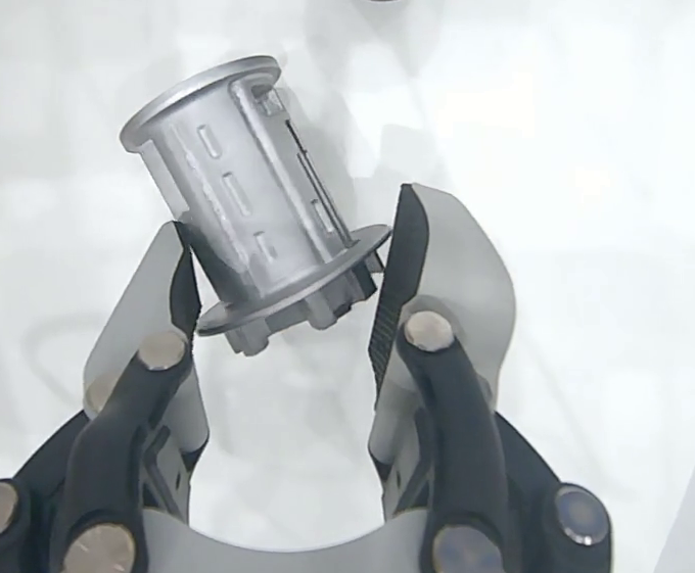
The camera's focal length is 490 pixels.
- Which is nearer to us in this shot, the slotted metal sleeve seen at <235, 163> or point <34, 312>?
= slotted metal sleeve seen at <235, 163>
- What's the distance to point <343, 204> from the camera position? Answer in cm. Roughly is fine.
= 16
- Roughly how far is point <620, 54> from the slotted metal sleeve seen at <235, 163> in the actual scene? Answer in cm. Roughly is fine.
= 11
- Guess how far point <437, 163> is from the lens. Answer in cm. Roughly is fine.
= 15
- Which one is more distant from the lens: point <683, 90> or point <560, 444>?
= point <560, 444>
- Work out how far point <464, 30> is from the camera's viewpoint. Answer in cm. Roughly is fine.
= 13
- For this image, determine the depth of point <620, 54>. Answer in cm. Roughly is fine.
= 13
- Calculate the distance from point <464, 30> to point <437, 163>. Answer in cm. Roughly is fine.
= 4
